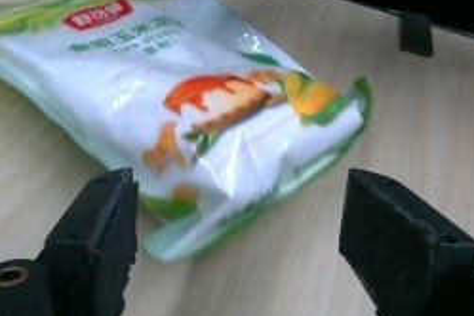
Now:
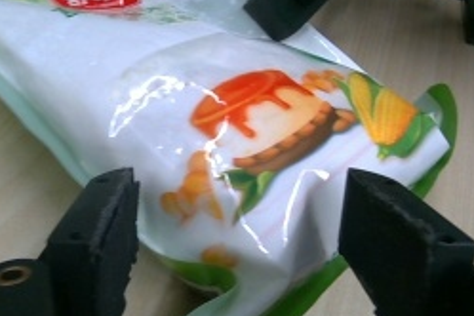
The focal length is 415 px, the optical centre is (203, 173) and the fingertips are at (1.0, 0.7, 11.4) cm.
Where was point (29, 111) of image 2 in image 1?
[50, 107]
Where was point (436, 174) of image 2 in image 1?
[353, 141]
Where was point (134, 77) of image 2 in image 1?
[124, 79]
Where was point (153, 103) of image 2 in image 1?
[137, 94]
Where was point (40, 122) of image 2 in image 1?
[59, 114]
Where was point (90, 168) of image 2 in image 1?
[94, 144]
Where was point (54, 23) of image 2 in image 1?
[66, 46]
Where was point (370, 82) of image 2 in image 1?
[304, 78]
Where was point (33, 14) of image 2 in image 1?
[50, 41]
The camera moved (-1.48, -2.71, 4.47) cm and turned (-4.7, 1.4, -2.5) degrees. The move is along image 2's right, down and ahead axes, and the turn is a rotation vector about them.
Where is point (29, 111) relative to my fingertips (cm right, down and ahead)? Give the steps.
In image 1: (50, 107)
Lens distortion: small
With the camera's turn undone = (50, 107) rotated by (4.7, -1.4, 2.5) degrees = (39, 64)
Shift in y = 64 - 111 = -47 px
Pixels from centre = 64 - 173 = -109 px
Depth = (focal length × move down - pixels from centre × move ahead) / shift = (415 × (-2.71) - (-109) × 4.47) / (-47) = (-1124.65 - (-487.23)) / (-47) = -637.42 / (-47) = 13.6 cm
Right of the camera = (x - centre x) × depth / focal length = (29 - 203) × 13.6 / 415 = -5.7 cm
Down from the camera = (y - centre y) × depth / focal length = (111 - 173) × 13.6 / 415 = -2.0 cm
Offset = (right, down, depth) - fingertips = (-5.7, -2.0, 13.6) - (1.0, 0.7, 11.4) = (-6.7, -2.7, 2.2) cm
Between the fingers? no
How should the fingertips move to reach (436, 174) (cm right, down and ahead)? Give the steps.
In image 1: (353, 141)
Lens distortion: small
With the camera's turn undone = (353, 141) rotated by (4.7, -1.4, 2.5) degrees = (345, 113)
Shift in x = 345 - 436 = -91 px
Pixels from centre = 345 - 203 = 142 px
Depth = (focal length × move right - pixels from centre × move ahead) / shift = (415 × (-1.48) - 142 × 4.47) / (-91) = (-614.2 - 634.74) / (-91) = -1248.94 / (-91) = 13.7 cm
Right of the camera = (x - centre x) × depth / focal length = (436 - 203) × 13.7 / 415 = 7.7 cm
Down from the camera = (y - centre y) × depth / focal length = (174 - 173) × 13.7 / 415 = 0.0 cm
Offset = (right, down, depth) - fingertips = (7.7, 0.0, 13.7) - (1.0, 0.7, 11.4) = (6.7, -0.7, 2.3) cm
Between the fingers? no
